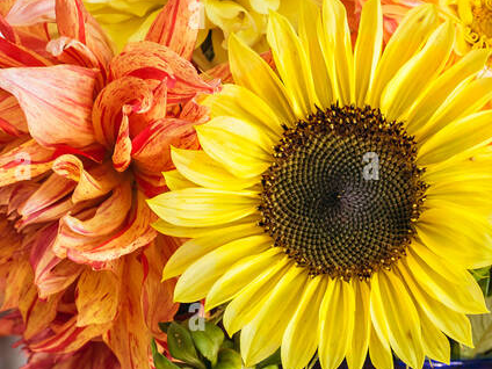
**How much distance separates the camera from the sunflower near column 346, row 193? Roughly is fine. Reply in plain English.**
From the viewpoint of this photo, the sunflower near column 346, row 193 is 954 mm away.

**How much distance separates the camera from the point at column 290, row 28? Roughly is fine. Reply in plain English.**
From the viewpoint of this photo, the point at column 290, row 28 is 954 mm away.

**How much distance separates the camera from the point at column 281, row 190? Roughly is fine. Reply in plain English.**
From the viewpoint of this photo, the point at column 281, row 190 is 957 mm away.

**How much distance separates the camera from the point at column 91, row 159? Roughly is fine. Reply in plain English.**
From the viewpoint of this photo, the point at column 91, row 159 is 945 mm away.

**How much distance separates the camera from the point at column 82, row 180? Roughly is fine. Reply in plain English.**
From the viewpoint of this photo, the point at column 82, row 180 is 928 mm away.

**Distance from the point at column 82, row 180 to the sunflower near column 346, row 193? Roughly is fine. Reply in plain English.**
Straight-line distance, the sunflower near column 346, row 193 to the point at column 82, row 180: 104 mm.

